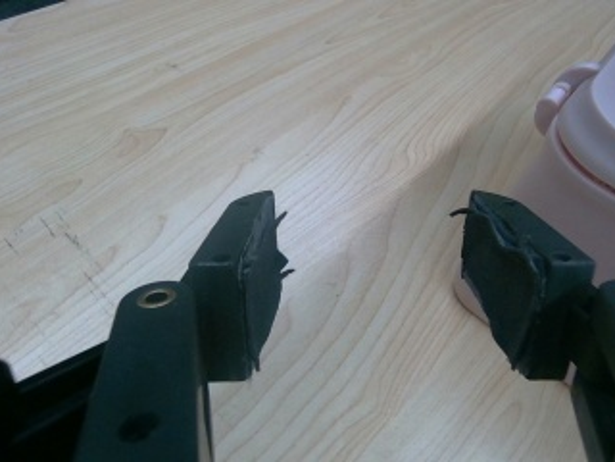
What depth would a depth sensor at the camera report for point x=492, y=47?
roughly 0.407 m
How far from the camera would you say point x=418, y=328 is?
roughly 0.240 m
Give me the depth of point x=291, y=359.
roughly 0.227 m
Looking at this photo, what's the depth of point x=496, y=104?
roughly 0.358 m
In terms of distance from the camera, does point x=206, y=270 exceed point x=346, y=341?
no
